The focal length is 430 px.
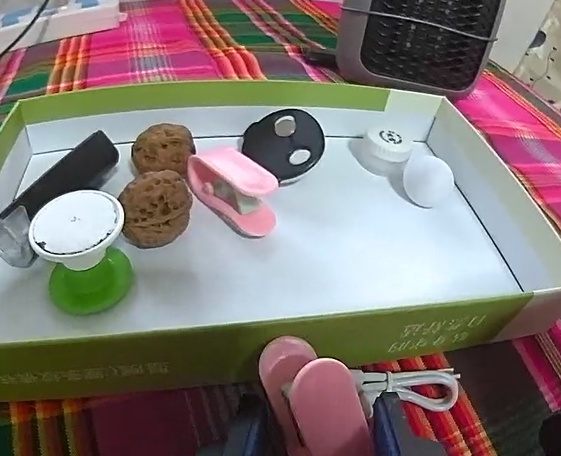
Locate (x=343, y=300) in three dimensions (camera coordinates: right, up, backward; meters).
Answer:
(0.024, -0.028, -0.163)

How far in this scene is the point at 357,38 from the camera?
0.282 meters

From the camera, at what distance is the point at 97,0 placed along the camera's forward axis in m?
0.369

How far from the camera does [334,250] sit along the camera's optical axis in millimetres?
181

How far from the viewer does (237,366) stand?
0.124 metres

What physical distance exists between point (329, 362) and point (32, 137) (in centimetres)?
19.7

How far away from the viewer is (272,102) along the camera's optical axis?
0.223m

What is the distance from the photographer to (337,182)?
0.707 ft

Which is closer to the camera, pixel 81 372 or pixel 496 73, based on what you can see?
pixel 81 372

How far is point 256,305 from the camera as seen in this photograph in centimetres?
15.6

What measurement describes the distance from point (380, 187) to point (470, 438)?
5.17 inches

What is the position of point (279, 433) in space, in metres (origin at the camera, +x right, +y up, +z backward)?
(-0.001, -0.064, -0.123)

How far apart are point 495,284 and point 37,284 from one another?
19.8 cm

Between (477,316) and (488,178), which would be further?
(488,178)

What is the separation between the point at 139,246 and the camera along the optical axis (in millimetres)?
165

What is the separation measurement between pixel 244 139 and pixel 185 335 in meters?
0.133

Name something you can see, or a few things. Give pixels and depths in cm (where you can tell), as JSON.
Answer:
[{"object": "coiled white cable", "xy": [417, 387]}, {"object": "black grille", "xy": [424, 8], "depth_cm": 25.9}, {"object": "black cylinder", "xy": [67, 178], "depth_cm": 16.0}, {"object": "white power strip", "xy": [5, 32], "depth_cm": 31.8}, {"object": "pink plastic clip", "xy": [325, 428], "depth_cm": 9.9}, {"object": "white round cap", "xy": [386, 147], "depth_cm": 21.5}]

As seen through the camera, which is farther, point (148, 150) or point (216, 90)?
point (216, 90)
